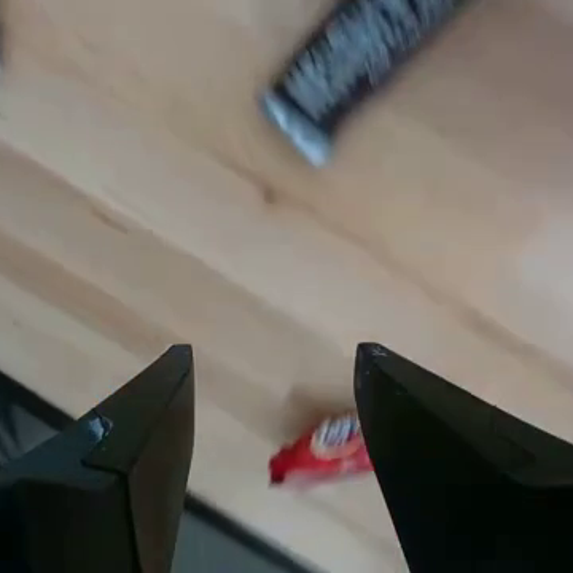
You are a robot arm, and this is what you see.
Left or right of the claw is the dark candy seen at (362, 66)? Right.
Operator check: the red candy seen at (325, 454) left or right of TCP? Right.
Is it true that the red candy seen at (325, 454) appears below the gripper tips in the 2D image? Yes.
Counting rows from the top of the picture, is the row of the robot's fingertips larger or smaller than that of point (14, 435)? Smaller.
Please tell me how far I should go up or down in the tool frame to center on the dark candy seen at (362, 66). 62 millimeters up.
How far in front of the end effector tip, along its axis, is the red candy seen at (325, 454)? 83 millimeters.
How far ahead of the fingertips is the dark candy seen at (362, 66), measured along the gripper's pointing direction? 71 millimeters.
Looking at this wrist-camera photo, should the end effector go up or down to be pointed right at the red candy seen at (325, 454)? Down.
